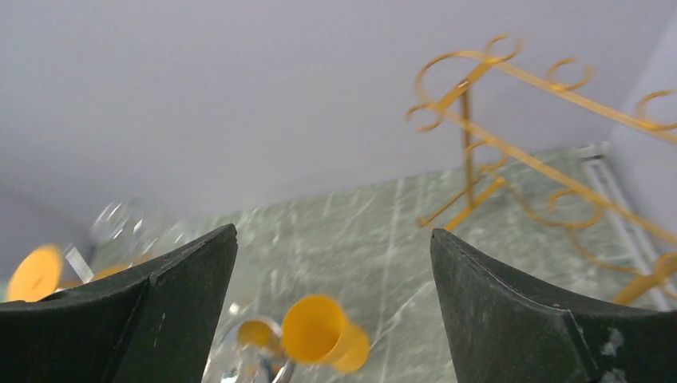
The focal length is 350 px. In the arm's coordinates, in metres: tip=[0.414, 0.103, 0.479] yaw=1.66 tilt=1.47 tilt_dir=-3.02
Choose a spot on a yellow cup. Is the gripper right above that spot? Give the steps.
Yellow cup: at (322, 339)
Where the gripper would land: (437, 367)
Offset right in the picture ≈ -0.148 m
Offset up in the picture ≈ 0.031 m
Picture right, in the arm's axes = (cos(yaw), sin(yaw)) = (cos(1.66), sin(1.66)) = (-0.089, 0.996)
Picture up, in the arm's axes = (-sin(yaw), cos(yaw)) = (-0.996, -0.089)
Move = offset right × picture right + offset up × picture up = -0.148 × (-0.089, 0.996) + 0.031 × (-0.996, -0.089) = (-0.018, -0.150) m
New position = tip + move = (0.414, 0.103) + (-0.018, -0.150) = (0.396, -0.047) m
Distance to move = √((-0.018)² + (-0.150)²) = 0.151 m
Lined up (within 0.02 m)? 0.151 ≥ 0.02, so no
